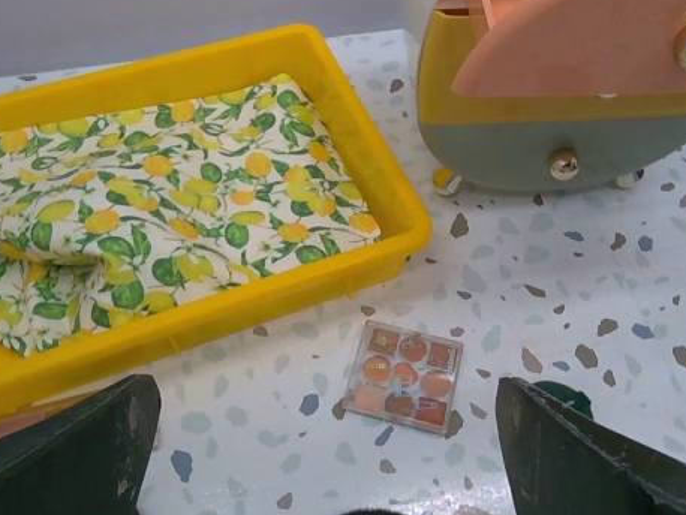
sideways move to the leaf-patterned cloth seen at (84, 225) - left 16.6 cm
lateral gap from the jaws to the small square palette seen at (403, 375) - right 3.9 cm
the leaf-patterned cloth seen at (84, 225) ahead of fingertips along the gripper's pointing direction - 20.2 cm
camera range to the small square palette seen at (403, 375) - 39.2 cm
